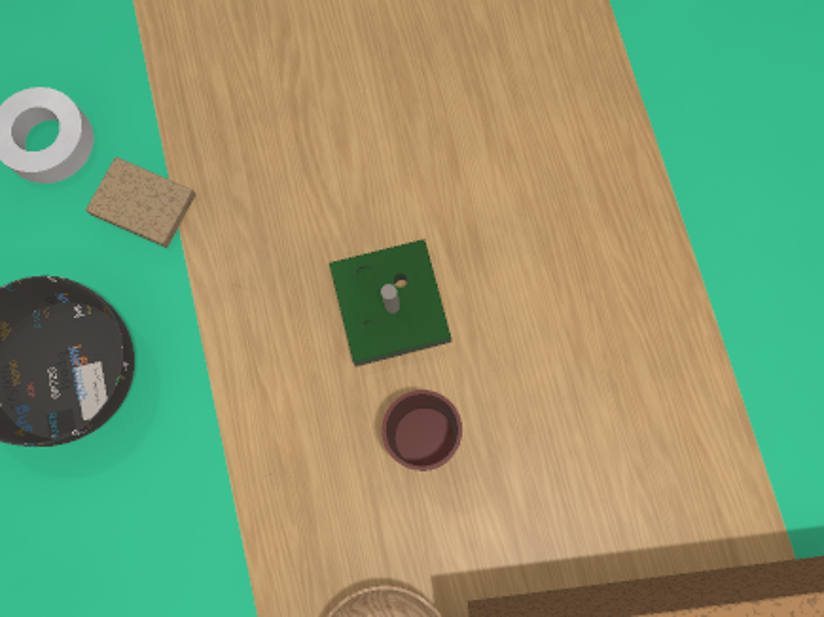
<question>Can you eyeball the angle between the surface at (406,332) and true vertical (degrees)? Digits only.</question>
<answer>90</answer>
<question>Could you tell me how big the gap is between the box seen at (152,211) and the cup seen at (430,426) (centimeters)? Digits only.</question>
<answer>19</answer>
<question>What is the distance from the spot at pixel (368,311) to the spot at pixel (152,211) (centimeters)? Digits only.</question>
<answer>16</answer>
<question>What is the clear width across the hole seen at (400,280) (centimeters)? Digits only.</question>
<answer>1</answer>
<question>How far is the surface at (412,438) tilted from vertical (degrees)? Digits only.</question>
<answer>90</answer>
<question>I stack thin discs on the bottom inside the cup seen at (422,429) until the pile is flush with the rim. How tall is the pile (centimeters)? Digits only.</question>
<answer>5</answer>
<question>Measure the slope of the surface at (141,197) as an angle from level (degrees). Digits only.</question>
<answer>0</answer>
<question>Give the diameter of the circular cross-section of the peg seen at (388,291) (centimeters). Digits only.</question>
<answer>1</answer>
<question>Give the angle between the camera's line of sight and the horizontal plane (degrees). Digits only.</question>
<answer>76</answer>
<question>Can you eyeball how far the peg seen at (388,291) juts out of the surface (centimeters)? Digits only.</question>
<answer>4</answer>
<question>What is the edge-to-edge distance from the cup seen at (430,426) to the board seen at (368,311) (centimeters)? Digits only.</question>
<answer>3</answer>
